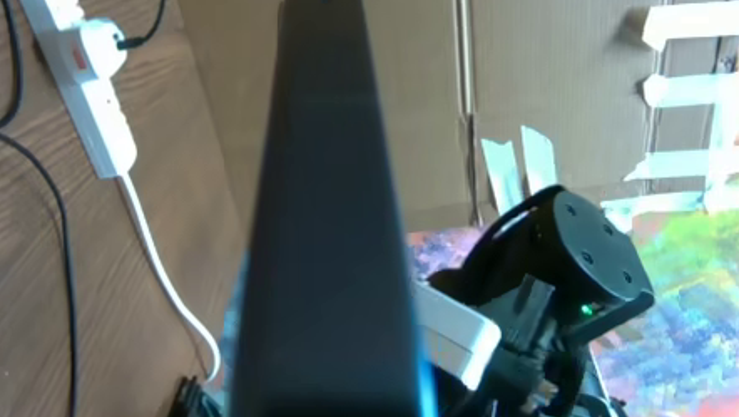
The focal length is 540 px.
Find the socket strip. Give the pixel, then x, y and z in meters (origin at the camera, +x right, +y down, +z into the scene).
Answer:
(84, 64), at (-0.257, -0.130, 0.474)

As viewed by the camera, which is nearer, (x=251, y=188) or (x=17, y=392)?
(x=17, y=392)

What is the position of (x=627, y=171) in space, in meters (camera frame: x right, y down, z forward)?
(0.461, -0.065, 1.006)

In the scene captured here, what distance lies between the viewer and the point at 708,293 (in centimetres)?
114.2

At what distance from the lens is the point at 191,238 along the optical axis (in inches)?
30.41

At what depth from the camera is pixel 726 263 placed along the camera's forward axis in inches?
43.73

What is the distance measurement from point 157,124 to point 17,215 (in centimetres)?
32.2

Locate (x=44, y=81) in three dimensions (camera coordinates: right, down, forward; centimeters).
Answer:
(-29.8, -11.6, 47.8)

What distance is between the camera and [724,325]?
3.877 feet

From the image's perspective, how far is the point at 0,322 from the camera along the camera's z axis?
38.2 centimetres

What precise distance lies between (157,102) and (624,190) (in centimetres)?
81.6

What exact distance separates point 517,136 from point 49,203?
749 millimetres

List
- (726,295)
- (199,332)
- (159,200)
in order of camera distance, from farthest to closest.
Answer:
(726,295), (199,332), (159,200)

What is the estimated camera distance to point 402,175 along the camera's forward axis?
99.5 cm

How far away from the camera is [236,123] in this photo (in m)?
0.95

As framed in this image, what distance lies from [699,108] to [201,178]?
0.84 m

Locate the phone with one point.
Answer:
(328, 225)

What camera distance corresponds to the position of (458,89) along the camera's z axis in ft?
3.03

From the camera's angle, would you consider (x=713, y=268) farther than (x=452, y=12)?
Yes
